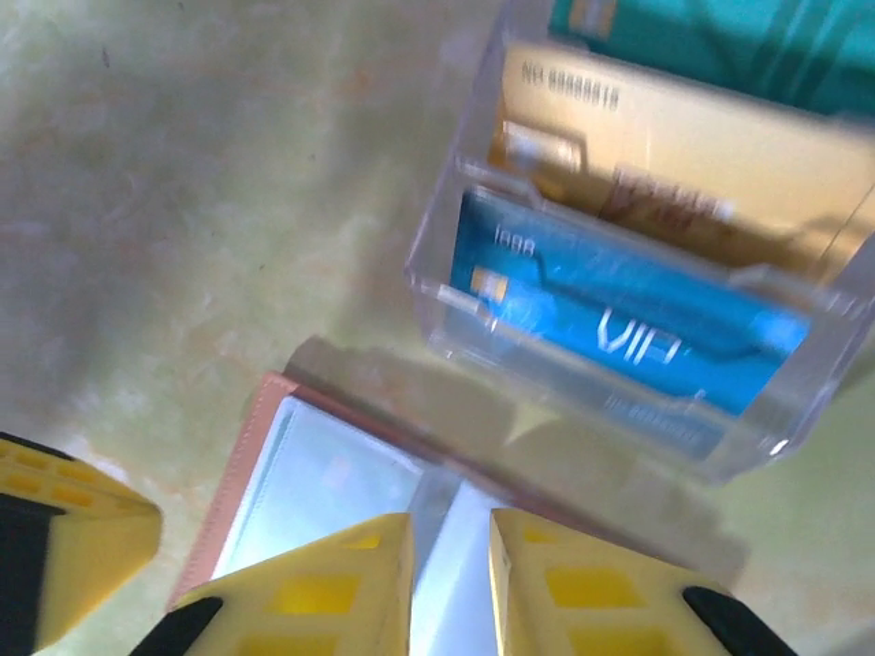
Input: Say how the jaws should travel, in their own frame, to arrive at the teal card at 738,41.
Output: right: 6.6 centimeters / up: 8.1 centimeters / forward: 6.7 centimeters
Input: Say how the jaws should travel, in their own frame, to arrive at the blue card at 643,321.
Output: right: 5.0 centimeters / up: 1.7 centimeters / forward: 5.6 centimeters
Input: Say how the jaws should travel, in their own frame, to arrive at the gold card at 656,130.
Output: right: 4.9 centimeters / up: 6.2 centimeters / forward: 6.3 centimeters
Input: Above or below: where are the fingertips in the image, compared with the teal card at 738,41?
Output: below
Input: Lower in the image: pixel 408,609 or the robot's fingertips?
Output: pixel 408,609
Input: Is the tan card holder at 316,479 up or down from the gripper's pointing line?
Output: down
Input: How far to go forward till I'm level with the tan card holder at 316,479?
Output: 7.6 centimeters
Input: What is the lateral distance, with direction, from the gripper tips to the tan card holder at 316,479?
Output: left: 4.5 centimeters
